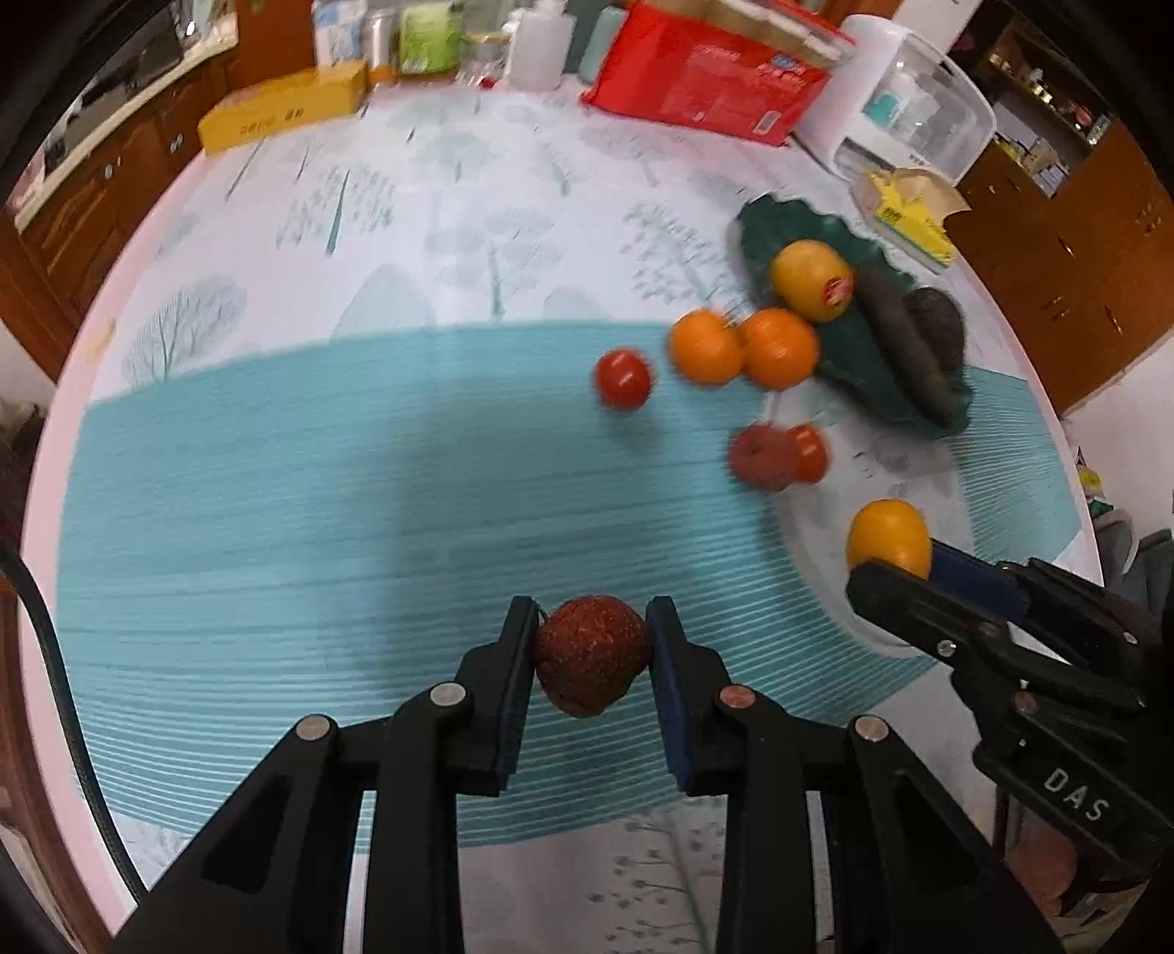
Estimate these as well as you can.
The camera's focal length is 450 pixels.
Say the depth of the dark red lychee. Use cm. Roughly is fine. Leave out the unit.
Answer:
10
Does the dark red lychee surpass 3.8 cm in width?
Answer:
No
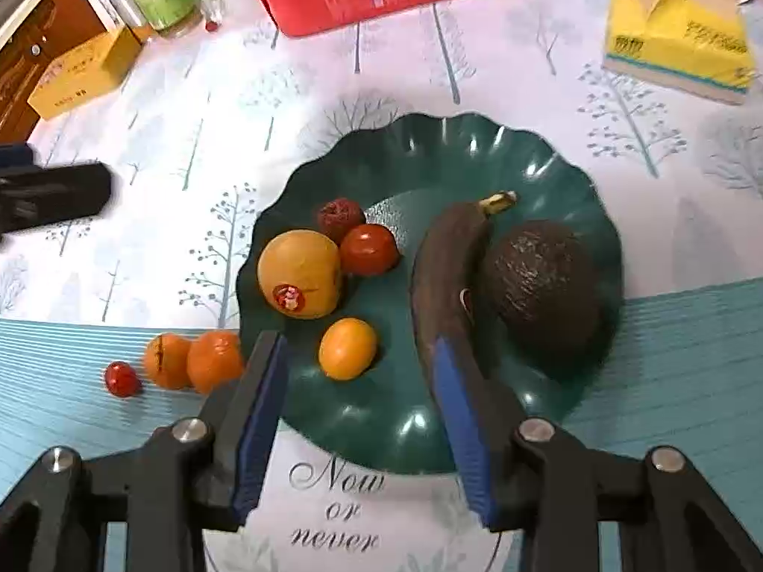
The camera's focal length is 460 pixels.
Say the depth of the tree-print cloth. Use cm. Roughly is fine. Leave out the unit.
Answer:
25
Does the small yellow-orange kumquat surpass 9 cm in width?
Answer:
No
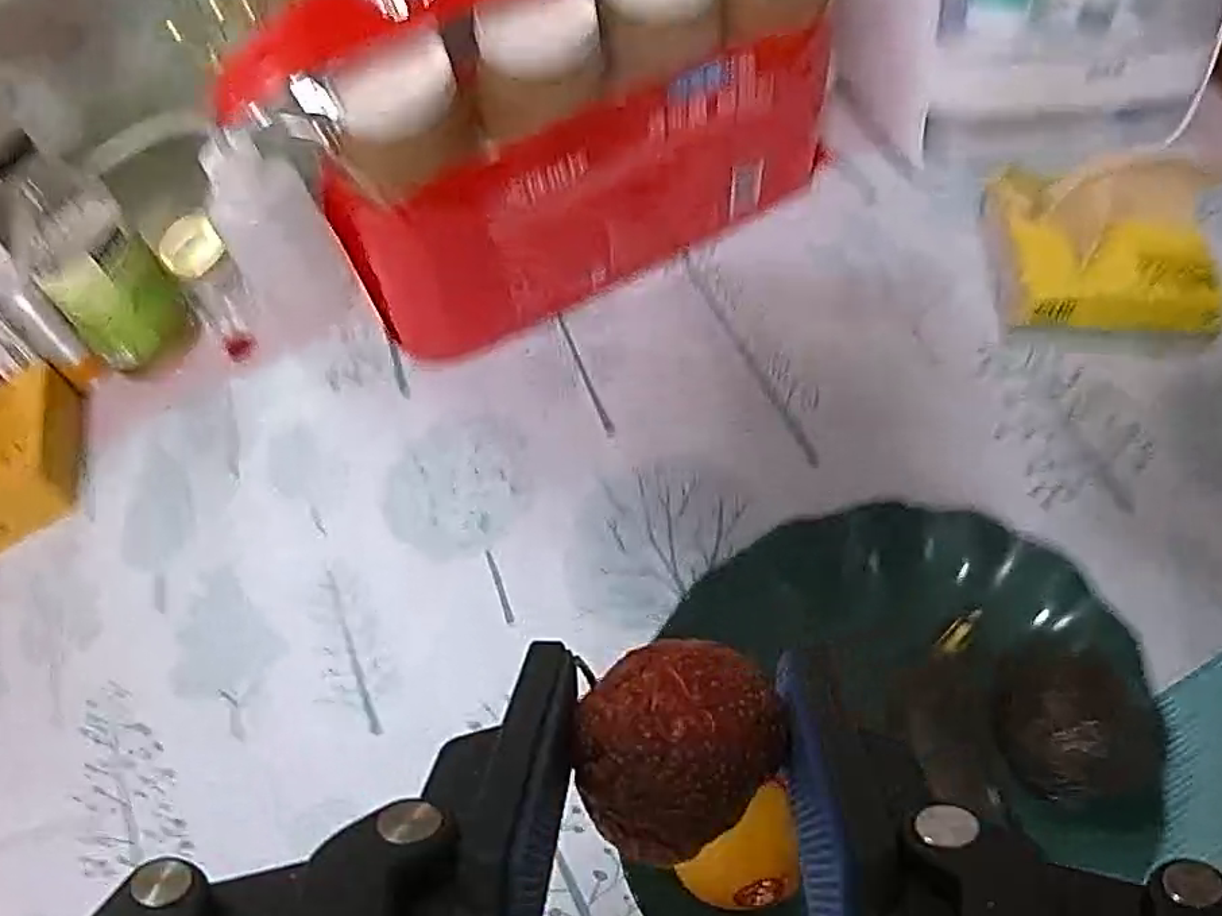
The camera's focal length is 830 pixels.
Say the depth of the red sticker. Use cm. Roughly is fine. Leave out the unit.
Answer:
28
